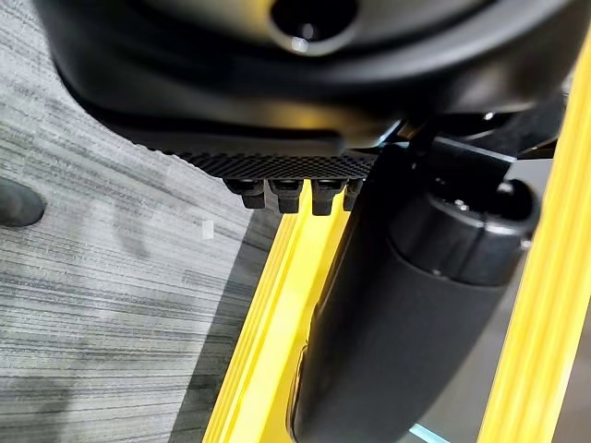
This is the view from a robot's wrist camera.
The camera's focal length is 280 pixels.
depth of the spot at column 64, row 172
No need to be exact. 45 cm
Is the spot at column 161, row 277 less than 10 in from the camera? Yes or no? no
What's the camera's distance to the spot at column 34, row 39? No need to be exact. 40 cm
